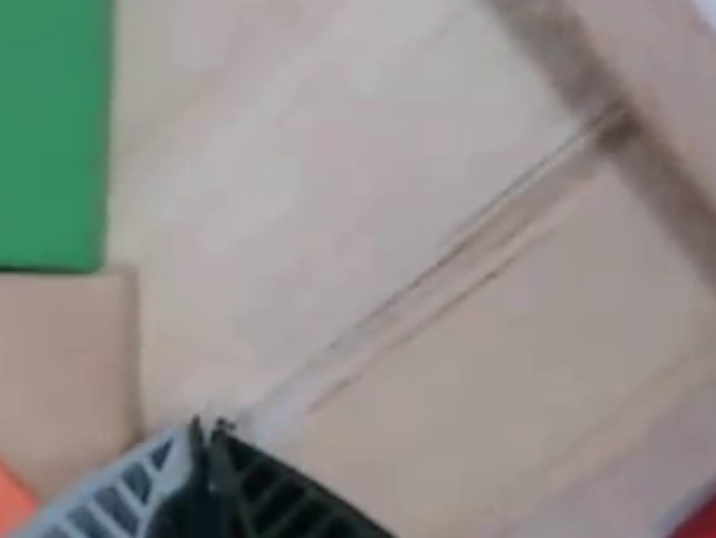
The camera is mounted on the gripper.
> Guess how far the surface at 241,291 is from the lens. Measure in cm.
11.8 cm
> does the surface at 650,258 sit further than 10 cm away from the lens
yes
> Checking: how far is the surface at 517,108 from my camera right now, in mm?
115 mm
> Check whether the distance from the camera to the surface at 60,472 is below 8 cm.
no
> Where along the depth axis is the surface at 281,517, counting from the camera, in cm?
10.7 cm
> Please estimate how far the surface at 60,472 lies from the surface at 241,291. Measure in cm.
3.0 cm
